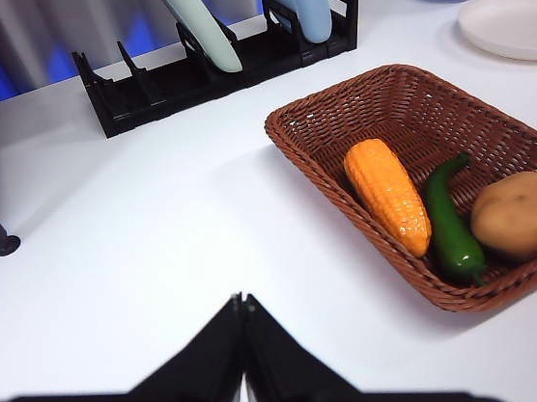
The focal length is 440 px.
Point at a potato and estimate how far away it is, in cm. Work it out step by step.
Pixel: (512, 215)
Endpoints: (507, 176), (507, 254)
Size in pixels = 254 - 176 = 78 px
True size ≈ 6.4 cm
Distance from the camera = focal length × true size / size in pixels = 440 × 6.4 / 78 = 36.1 cm
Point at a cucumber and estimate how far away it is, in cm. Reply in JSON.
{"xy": [448, 220], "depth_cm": 36.6}
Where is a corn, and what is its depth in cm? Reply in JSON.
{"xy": [389, 195], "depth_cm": 37.5}
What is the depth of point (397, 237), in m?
0.36
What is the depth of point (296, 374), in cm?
8.4
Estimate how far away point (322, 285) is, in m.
0.40
